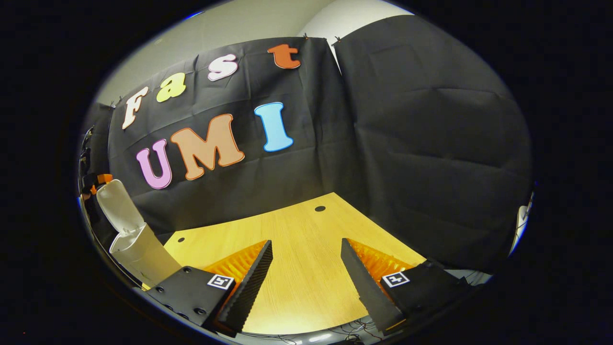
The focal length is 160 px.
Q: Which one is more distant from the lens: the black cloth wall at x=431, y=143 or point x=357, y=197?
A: Point x=357, y=197
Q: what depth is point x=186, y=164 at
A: 69.1 centimeters
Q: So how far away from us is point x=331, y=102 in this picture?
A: 77.7 centimeters
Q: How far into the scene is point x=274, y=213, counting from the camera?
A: 81.5 centimeters
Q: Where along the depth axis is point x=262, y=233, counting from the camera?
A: 65.0 centimeters
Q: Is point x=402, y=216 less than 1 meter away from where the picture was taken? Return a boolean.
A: True
